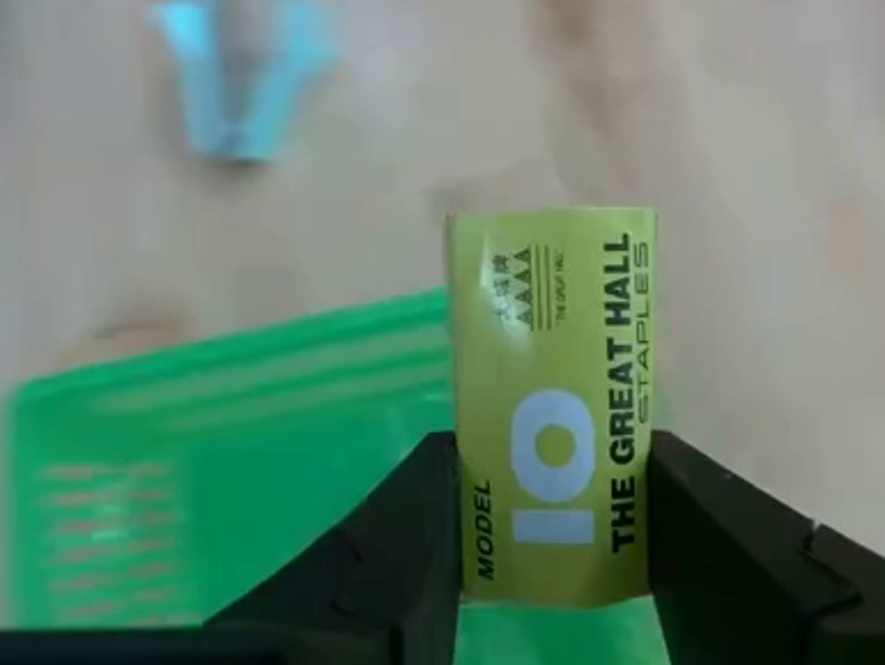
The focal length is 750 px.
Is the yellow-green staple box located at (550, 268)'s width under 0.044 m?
yes

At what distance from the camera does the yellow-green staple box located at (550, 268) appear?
Around 90 mm.

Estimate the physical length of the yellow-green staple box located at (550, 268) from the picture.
Roughly 48 mm.

